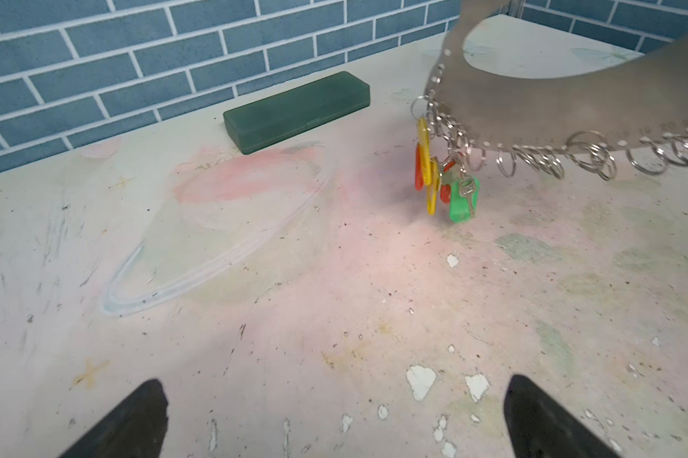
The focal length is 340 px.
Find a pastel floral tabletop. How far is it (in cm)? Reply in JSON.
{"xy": [227, 283], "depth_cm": 29.3}
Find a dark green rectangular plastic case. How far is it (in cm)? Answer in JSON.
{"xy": [298, 111], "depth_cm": 44.3}
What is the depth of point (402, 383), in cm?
22.7
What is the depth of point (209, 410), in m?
0.223
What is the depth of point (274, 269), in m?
0.300
